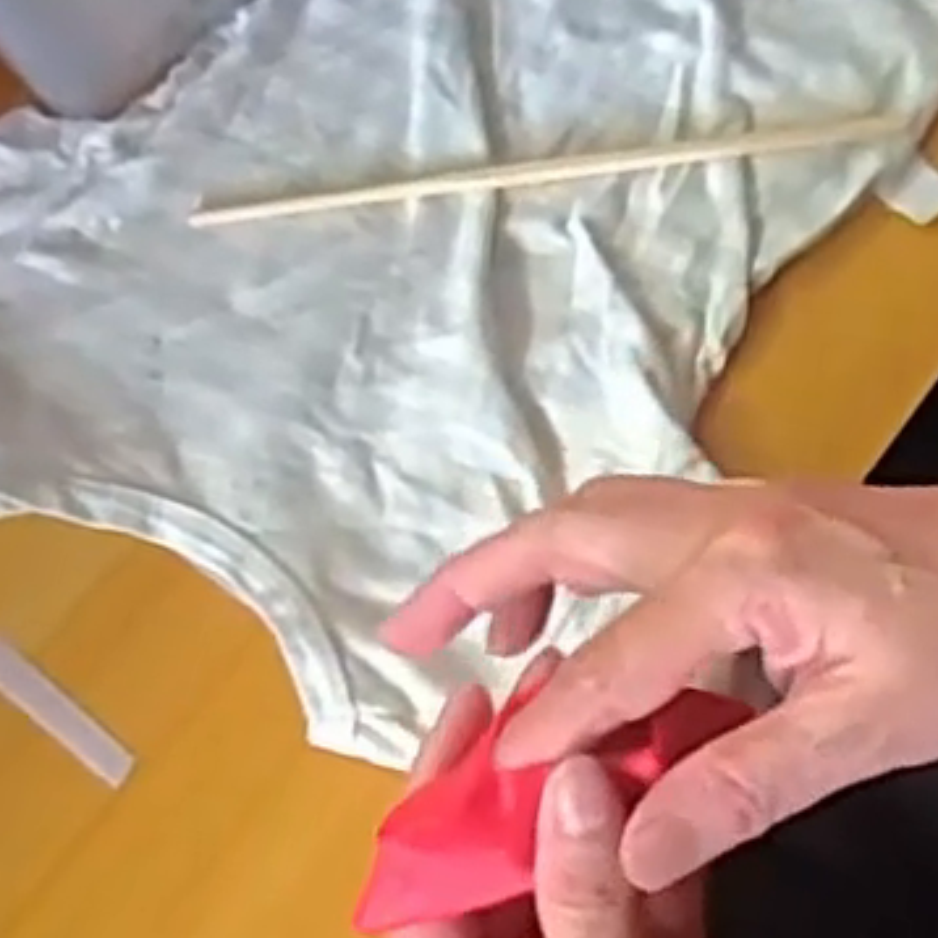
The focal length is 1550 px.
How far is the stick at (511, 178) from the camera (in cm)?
49.0
